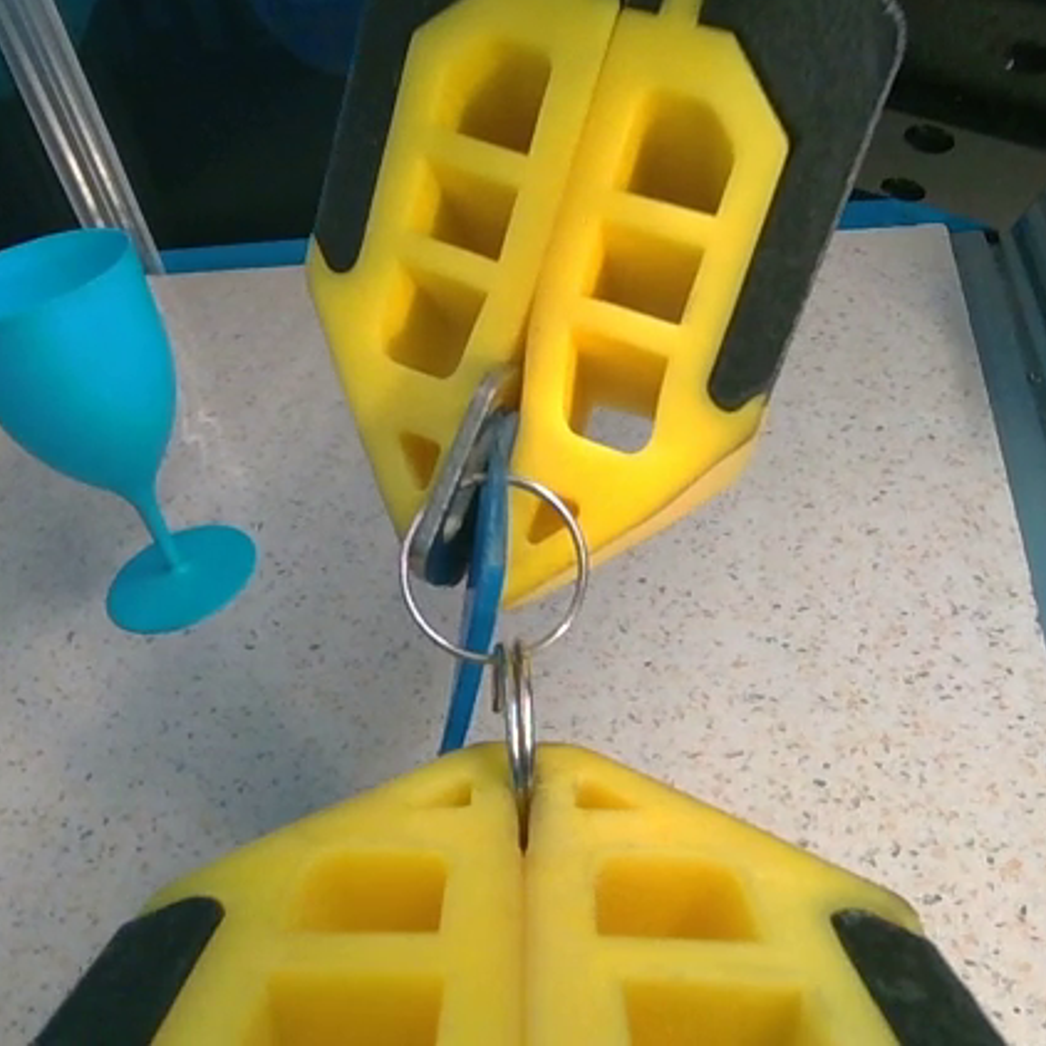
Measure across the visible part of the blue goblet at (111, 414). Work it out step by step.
Real size ≈ 18.3 cm
Edge pixels: (10, 248), (227, 604)
Apparent size = sqrt((227 - 10)^2 + (604 - 248)^2) = 417 px
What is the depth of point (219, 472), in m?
0.545
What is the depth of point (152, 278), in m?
0.803
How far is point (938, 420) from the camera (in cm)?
46.1
